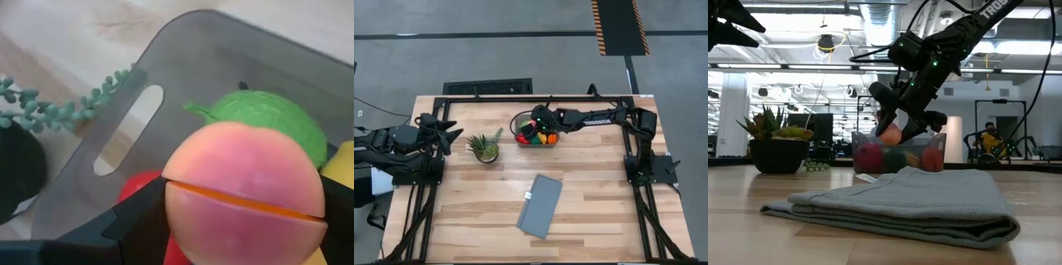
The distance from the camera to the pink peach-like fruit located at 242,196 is 77 mm.
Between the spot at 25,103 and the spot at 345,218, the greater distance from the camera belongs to the spot at 25,103.
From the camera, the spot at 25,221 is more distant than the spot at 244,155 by 169 mm.
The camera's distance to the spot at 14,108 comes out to 240 mm.
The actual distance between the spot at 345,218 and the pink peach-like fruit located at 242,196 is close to 30 mm.
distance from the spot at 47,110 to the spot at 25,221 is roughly 100 mm
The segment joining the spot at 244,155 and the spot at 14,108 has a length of 221 mm.
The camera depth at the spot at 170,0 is 250 mm.
